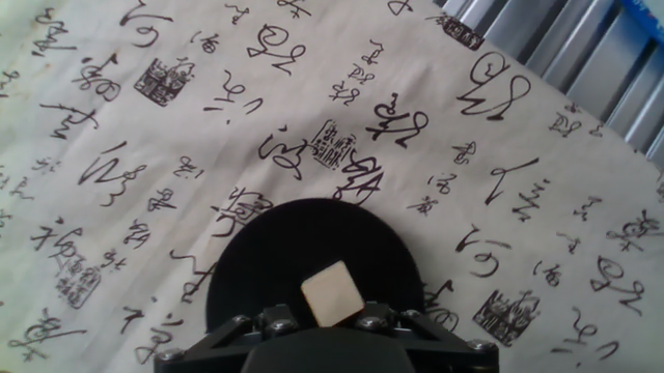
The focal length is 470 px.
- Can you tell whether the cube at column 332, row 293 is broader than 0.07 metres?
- No.
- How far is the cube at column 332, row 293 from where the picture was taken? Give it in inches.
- About 11.4 inches.
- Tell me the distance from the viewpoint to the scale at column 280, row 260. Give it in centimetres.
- Somewhere near 32.0 centimetres.
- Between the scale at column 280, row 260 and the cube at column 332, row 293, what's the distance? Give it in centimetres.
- They're about 4.9 centimetres apart.
